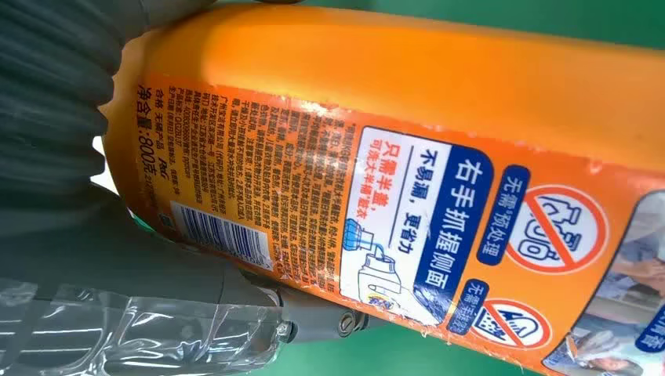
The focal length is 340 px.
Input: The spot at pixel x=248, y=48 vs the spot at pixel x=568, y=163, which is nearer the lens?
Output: The spot at pixel x=568, y=163.
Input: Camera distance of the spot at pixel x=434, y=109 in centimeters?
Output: 6.3cm.
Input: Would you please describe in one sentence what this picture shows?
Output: A dark ribbed gripper is next to an orange bottle lying sideways, with its printed Chinese label facing the camera.
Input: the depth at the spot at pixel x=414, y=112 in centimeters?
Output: 6.5cm.
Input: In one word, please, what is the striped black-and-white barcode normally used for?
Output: Scanning
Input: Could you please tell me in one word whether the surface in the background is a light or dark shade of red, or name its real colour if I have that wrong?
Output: Green
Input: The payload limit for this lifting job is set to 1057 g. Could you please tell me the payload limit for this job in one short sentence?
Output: The payload limit is 1057 g.
